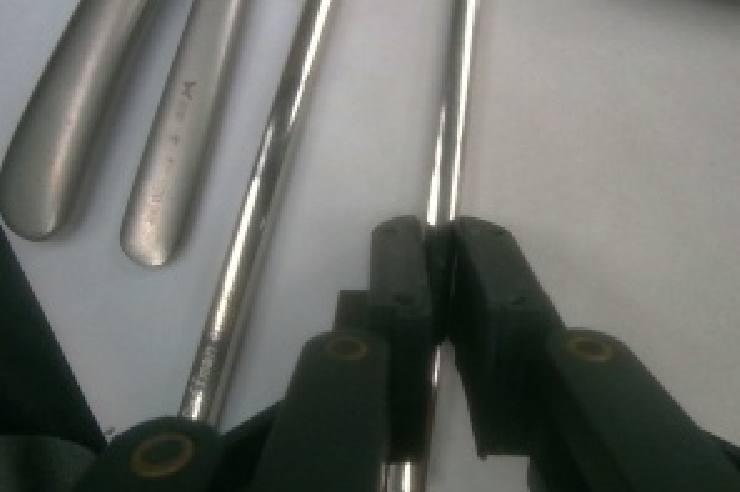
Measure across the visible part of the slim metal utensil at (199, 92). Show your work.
Physical size ~ 1.1 cm
Edges: (169, 83), (221, 100)
Apparent size = sqrt((221 - 169)**2 + (100 - 83)**2) = 55 px
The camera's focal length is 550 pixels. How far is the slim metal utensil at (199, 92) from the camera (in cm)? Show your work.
Depth = focal length * physical size / apparent size = 550 * 1.1 / 55 = 11.0 cm
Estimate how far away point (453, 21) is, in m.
0.111
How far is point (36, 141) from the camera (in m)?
0.110
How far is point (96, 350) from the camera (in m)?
0.115
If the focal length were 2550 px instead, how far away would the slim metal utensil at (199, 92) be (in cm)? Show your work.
Depth = focal length * physical size / apparent size = 2550 * 1.1 / 55 = 51.0 cm
